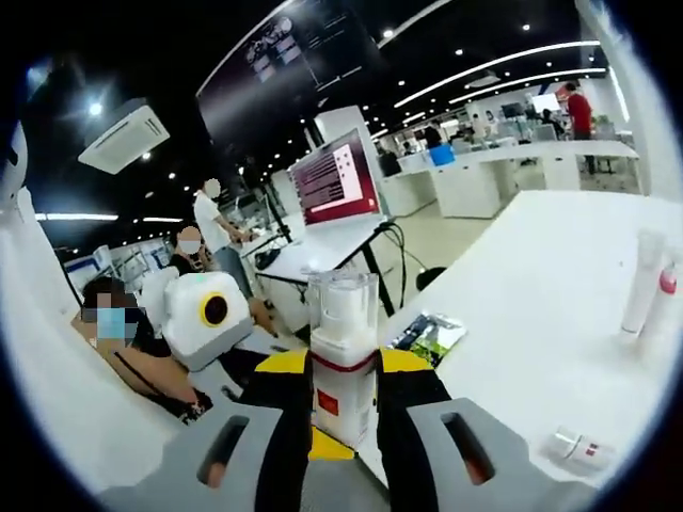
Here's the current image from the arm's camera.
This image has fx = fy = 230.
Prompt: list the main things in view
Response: gripper, clear-capped bottle, shiny packet, white tubes, monitor, desks, people

Prompt: Identify whichever of the green sachet seen at (427, 335) and point (195, 278) lies farther from the camera.
Response: The green sachet seen at (427, 335)

Prompt: Give me the range from the camera to point (282, 232). Roughly is fine.
Response: 1.43 metres

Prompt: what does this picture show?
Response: A fisheye view of a gripper with yellow-tipped jaws around a white bottle with a clear cap at a white table, with people, desks and screens in an open office behind.

